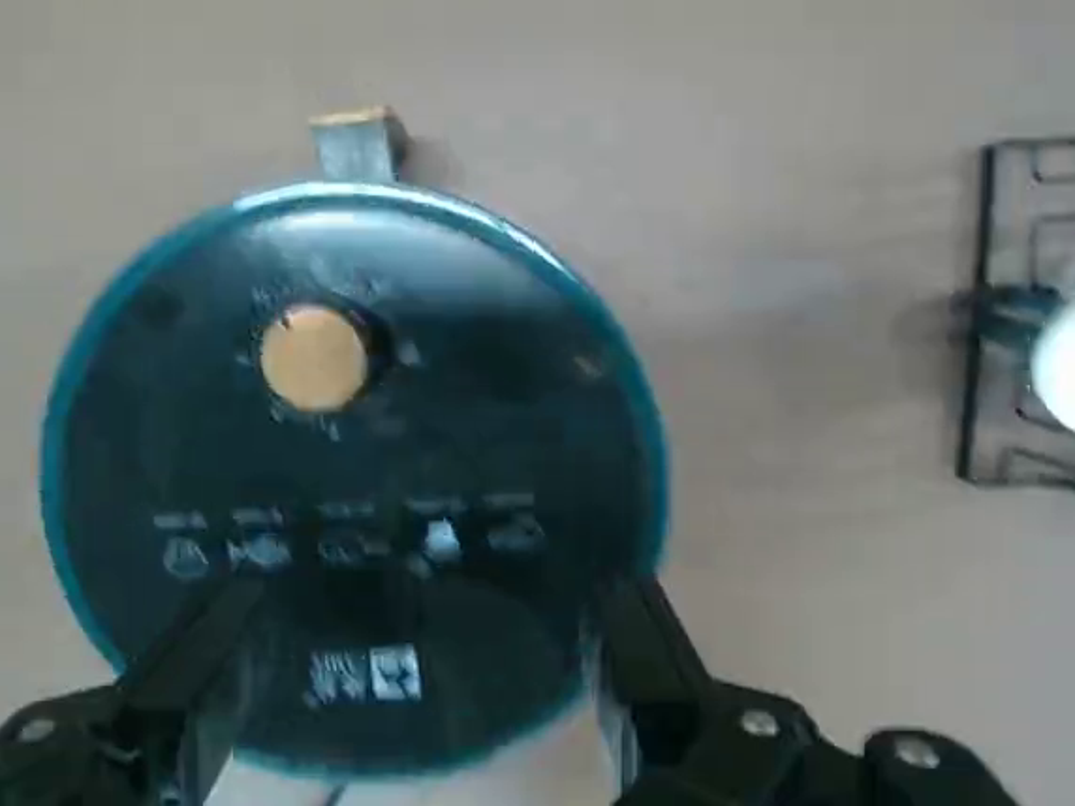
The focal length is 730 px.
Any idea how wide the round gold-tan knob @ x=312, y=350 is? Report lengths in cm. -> 3.1 centimeters
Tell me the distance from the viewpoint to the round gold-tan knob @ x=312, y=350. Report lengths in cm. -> 21.1 centimeters
